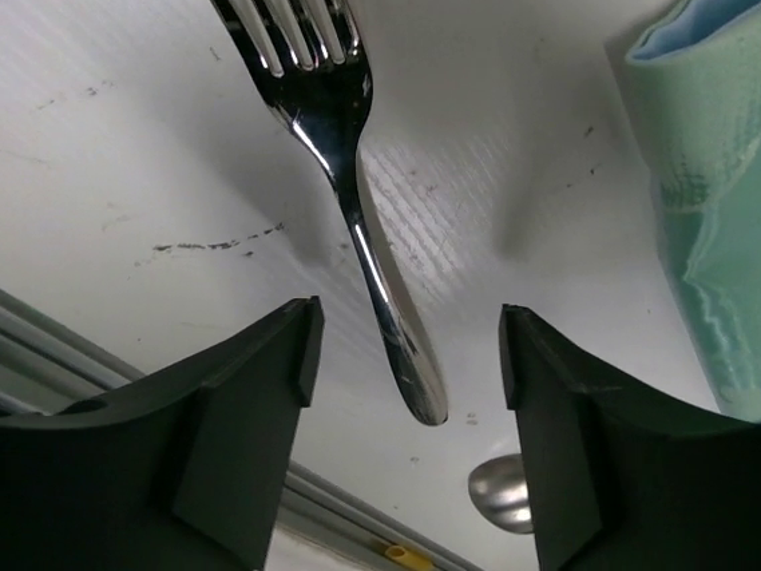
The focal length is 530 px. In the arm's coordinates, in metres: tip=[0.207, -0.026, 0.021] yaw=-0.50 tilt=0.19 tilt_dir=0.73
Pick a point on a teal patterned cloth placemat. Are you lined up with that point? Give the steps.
Teal patterned cloth placemat: pixel (741, 88)
Spot straight below the gripper: (405, 280)
Gap right in the image ≈ 0.070 m
Gap up in the image ≈ 0.067 m
Image right, in the arm's axes = (cos(yaw), sin(yaw)) = (cos(-0.50), sin(-0.50)) = (0.878, -0.479)
Image up, in the arm's axes = (-sin(yaw), cos(yaw)) = (0.479, 0.878)
Move = gap right * image right + gap up * image up = 0.070 * (0.878, -0.479) + 0.067 * (0.479, 0.878) = (0.094, 0.025) m
Target = tip + move = (0.207, -0.026) + (0.094, 0.025) = (0.301, -0.001) m
Length of the move = sqrt(0.094^2 + 0.025^2) = 0.097 m
Lined up (within 0.02 m)? 0.097 >= 0.02, so no
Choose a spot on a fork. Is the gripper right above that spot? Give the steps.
Fork: pixel (318, 95)
Spot straight below the gripper: (405, 280)
Gap right in the image ≈ -0.018 m
Gap up in the image ≈ 0.061 m
Image right, in the arm's axes = (cos(yaw), sin(yaw)) = (cos(-0.50), sin(-0.50)) = (0.878, -0.479)
Image up, in the arm's axes = (-sin(yaw), cos(yaw)) = (0.479, 0.878)
Move = gap right * image right + gap up * image up = -0.018 * (0.878, -0.479) + 0.061 * (0.479, 0.878) = (0.013, 0.062) m
Target = tip + move = (0.207, -0.026) + (0.013, 0.062) = (0.220, 0.036) m
Length of the move = sqrt(0.013^2 + 0.062^2) = 0.063 m
Lined up (within 0.02 m)? 0.063 >= 0.02, so no
